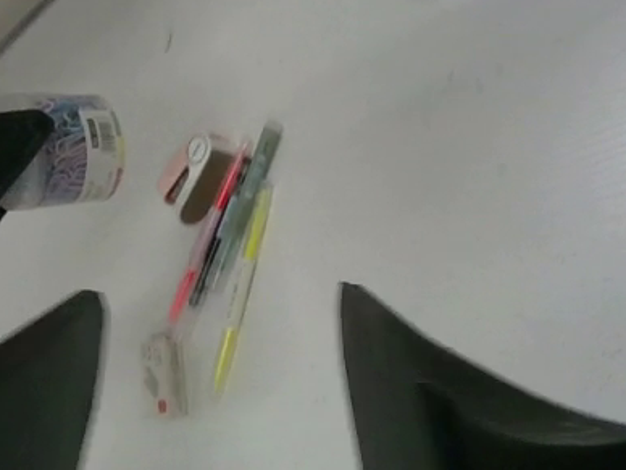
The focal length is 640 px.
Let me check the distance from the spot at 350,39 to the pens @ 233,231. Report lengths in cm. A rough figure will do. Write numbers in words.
fourteen centimetres
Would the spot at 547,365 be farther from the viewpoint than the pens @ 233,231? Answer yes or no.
no
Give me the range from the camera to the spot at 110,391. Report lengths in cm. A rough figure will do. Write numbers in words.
fifty centimetres
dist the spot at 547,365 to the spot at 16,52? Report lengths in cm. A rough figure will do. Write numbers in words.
sixty-two centimetres
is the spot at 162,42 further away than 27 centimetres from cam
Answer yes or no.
yes
